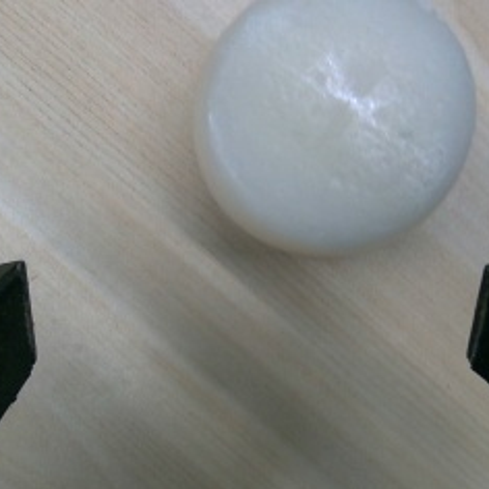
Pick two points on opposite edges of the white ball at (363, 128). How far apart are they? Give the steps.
Physical span ~ 6.2 cm
Opposite edges: (195, 128), (473, 128)
Span in pixels = 473 - 195 = 278 px
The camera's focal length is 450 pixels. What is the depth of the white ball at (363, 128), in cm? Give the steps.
Depth = focal length * physical span / span in pixels = 450 * 6.2 / 278 = 10.0 cm
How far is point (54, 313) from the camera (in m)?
0.141
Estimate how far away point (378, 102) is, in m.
0.096
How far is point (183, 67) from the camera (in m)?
0.135
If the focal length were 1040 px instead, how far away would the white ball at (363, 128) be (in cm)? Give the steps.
Depth = focal length * physical span / span in pixels = 1040 * 6.2 / 278 = 23.2 cm
